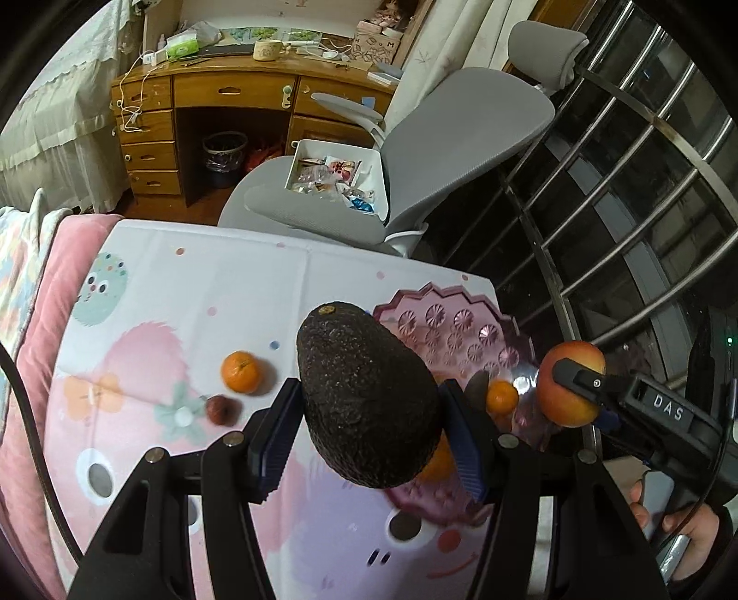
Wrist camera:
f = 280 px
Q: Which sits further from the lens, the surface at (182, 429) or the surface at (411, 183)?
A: the surface at (411, 183)
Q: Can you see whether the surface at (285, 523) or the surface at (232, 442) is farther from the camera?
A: the surface at (285, 523)
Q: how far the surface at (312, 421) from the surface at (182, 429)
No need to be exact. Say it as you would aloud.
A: twenty-five centimetres
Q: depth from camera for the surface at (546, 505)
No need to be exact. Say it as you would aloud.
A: twenty-six centimetres
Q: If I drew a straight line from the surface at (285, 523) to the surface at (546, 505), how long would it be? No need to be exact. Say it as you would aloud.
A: thirty-three centimetres
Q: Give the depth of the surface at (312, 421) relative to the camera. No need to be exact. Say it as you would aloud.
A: nine centimetres
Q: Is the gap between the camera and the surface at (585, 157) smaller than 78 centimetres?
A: yes
